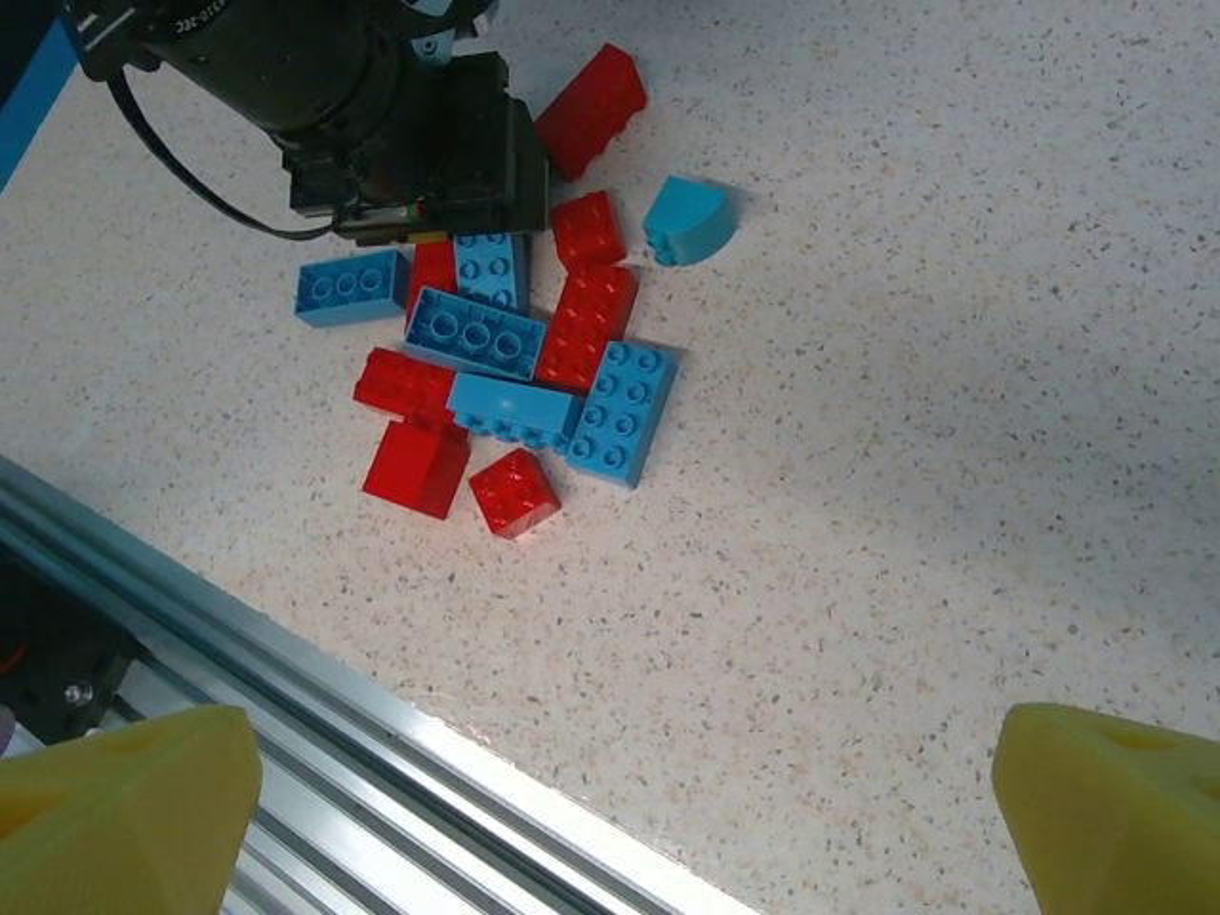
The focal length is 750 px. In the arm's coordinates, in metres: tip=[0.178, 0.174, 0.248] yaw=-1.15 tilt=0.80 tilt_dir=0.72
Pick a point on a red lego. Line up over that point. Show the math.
Red lego: at (591, 113)
Spot straight below the gripper: (786, 706)
Error right in the image ≈ -0.075 m
Error up in the image ≈ 0.293 m
Image right, in the arm's axes = (cos(yaw), sin(yaw)) = (cos(-1.15), sin(-1.15)) = (0.408, -0.913)
Image up, in the arm's axes = (-sin(yaw), cos(yaw)) = (0.913, 0.408)
Move = error right * image right + error up * image up = -0.075 * (0.408, -0.913) + 0.293 * (0.913, 0.408) = (0.237, 0.188) m
New position = tip + move = (0.178, 0.174) + (0.237, 0.188) = (0.415, 0.362) m
Length of the move = sqrt(0.237^2 + 0.188^2) = 0.303 m
Lined up before moving (within 0.02 m)? 0.303 >= 0.02, so no
